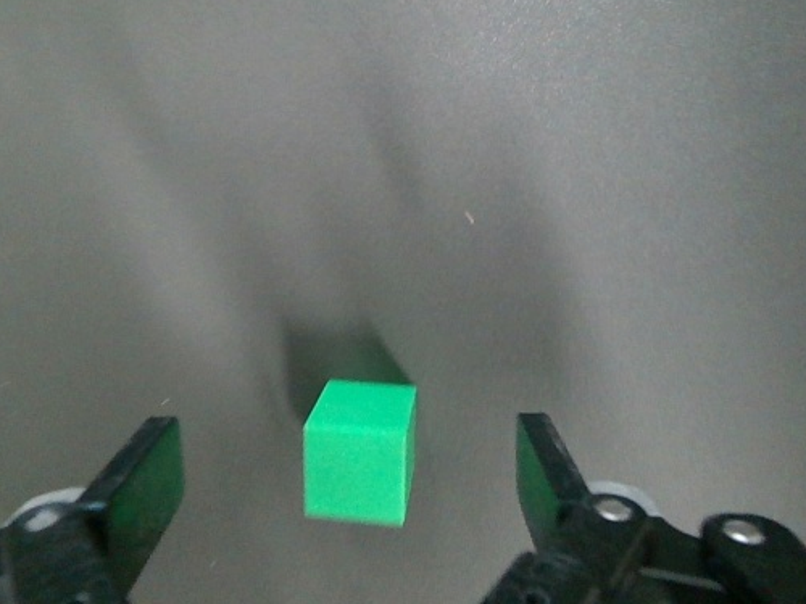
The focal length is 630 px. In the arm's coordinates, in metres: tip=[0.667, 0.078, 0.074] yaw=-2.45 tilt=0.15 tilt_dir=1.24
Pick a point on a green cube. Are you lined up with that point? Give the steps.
Green cube: pixel (358, 434)
Spot straight below the gripper: (388, 355)
Offset right in the image ≈ -0.006 m
Offset up in the image ≈ -0.016 m
Image right, in the arm's axes = (cos(yaw), sin(yaw)) = (cos(-2.45), sin(-2.45)) = (-0.770, -0.638)
Image up, in the arm's axes = (-sin(yaw), cos(yaw)) = (0.638, -0.770)
Move = offset right × image right + offset up × image up = -0.006 × (-0.770, -0.638) + (-0.016) × (0.638, -0.770) = (-0.006, 0.016) m
New position = tip + move = (0.667, 0.078) + (-0.006, 0.016) = (0.661, 0.094) m
Length of the move = √((-0.006)² + 0.016²) = 0.017 m
Lined up (within 0.02 m)? 0.017 < 0.02, so yes
